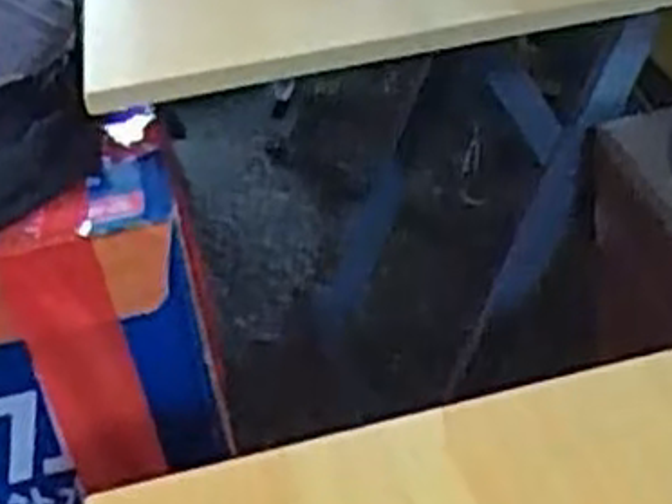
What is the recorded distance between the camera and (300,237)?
1.43 meters

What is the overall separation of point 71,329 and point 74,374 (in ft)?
0.09

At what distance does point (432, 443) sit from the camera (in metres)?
0.39

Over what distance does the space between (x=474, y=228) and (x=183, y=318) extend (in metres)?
0.85

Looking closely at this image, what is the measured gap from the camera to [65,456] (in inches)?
26.11

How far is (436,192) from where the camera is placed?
1425 millimetres

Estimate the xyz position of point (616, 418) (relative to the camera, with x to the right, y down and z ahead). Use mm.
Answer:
(88, 52, 378)

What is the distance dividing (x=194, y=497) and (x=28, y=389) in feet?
0.90

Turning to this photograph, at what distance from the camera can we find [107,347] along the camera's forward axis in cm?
61.9

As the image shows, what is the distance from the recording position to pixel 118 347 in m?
0.62

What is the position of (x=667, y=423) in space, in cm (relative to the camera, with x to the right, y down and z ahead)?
(10.1, 5.2, 36.9)

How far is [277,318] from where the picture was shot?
1287 mm

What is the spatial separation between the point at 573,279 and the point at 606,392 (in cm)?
49.9

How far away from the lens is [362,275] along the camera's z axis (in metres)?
1.31

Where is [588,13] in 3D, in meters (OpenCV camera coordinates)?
(0.130, -0.123, 0.613)

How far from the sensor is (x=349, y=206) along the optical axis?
143.0cm
